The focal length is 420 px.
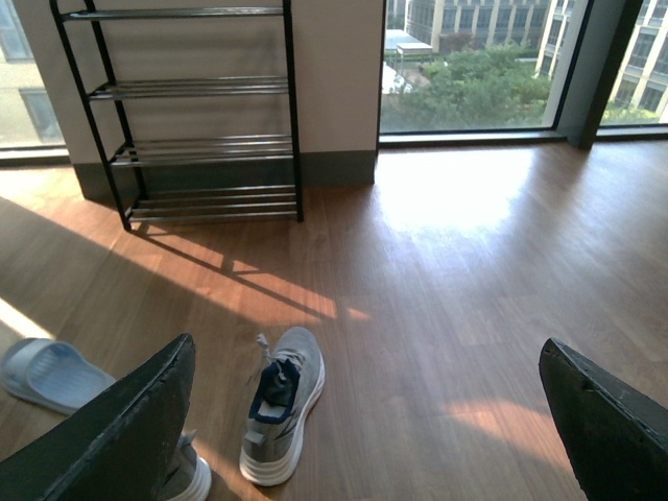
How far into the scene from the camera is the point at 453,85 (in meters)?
1.642

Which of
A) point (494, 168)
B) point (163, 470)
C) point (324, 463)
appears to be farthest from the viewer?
point (494, 168)

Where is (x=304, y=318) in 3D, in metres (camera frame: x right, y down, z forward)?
(-0.061, 0.128, 0.840)

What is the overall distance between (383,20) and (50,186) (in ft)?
4.003

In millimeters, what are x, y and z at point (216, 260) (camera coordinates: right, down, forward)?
(-288, 12, 1016)

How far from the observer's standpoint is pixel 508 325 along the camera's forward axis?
2.695ft

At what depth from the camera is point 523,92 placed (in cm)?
167.4

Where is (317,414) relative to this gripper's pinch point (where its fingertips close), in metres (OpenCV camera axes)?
(-0.034, 0.233, 0.564)

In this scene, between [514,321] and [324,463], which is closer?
[324,463]

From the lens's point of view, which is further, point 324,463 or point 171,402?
point 324,463

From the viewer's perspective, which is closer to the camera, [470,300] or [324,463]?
[324,463]

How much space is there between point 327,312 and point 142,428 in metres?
0.786

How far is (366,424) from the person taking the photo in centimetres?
65.0

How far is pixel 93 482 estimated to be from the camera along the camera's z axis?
6.3cm

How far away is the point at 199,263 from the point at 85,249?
1.057ft

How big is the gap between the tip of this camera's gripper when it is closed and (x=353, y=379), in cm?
64.6

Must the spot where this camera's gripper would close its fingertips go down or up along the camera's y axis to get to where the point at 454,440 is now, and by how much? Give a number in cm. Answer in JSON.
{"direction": "down", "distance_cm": 25.7}

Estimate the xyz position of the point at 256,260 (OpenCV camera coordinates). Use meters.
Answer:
(-0.191, 0.012, 1.017)

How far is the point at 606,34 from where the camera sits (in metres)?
1.396

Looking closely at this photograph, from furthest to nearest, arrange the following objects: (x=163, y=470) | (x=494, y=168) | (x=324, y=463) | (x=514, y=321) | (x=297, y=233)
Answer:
1. (x=494, y=168)
2. (x=297, y=233)
3. (x=514, y=321)
4. (x=324, y=463)
5. (x=163, y=470)

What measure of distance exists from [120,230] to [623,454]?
1264 millimetres

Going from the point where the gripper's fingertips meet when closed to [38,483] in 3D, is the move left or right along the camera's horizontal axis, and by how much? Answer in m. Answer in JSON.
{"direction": "left", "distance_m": 0.048}

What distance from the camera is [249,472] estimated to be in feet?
1.840

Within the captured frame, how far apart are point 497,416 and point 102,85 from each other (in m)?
1.193

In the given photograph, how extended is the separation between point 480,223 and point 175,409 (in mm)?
1177

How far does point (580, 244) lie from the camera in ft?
3.499

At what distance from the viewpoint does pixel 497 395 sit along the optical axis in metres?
0.688
